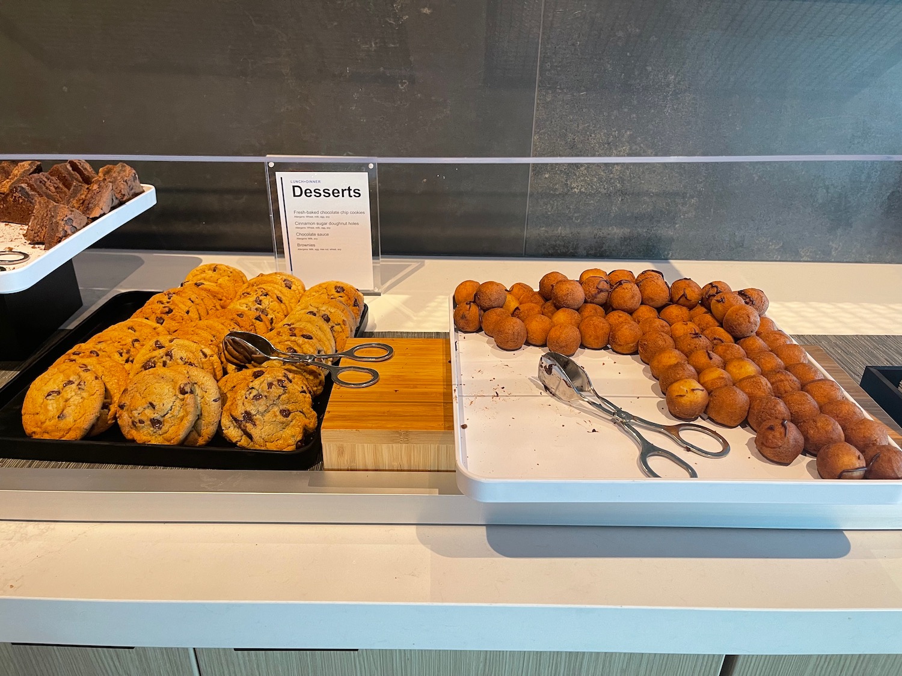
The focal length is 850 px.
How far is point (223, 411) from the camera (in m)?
0.71
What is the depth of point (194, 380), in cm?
71.1
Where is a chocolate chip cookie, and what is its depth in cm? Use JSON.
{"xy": [270, 413], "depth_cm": 70.2}
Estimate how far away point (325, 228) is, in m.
0.97
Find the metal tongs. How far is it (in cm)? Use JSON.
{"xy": [584, 390], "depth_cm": 72.6}
